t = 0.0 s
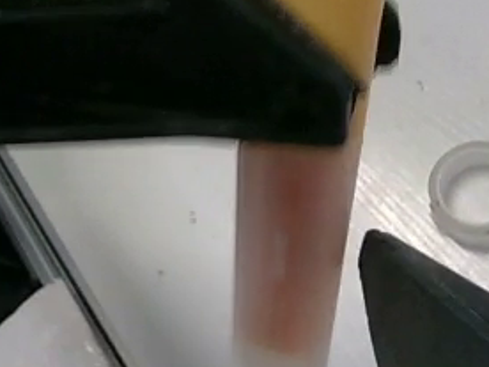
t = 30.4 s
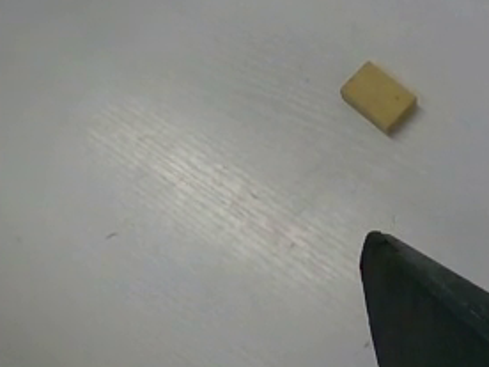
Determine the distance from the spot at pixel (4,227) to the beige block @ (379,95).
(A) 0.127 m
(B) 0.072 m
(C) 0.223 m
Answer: (C)
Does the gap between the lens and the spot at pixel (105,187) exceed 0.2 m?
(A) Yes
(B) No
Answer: (A)
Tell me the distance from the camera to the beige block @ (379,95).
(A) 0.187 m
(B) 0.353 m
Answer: (B)
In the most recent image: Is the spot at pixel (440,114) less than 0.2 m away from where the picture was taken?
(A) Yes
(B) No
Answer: (B)
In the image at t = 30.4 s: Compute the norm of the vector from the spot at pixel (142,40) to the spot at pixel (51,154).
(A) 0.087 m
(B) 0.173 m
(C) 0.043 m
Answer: (A)
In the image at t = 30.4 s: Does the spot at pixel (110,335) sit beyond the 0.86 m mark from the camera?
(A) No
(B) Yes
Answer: (A)
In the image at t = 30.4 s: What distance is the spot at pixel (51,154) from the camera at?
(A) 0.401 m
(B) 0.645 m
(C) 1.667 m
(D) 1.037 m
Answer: (A)
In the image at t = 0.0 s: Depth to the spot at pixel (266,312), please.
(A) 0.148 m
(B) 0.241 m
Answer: (A)
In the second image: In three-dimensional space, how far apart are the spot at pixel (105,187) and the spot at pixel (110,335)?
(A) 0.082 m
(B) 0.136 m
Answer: (A)
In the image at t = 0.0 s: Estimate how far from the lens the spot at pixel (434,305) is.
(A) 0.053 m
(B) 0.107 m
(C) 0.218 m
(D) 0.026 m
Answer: (B)
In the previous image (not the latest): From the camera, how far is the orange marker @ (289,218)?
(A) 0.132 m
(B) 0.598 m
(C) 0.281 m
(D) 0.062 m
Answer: (A)
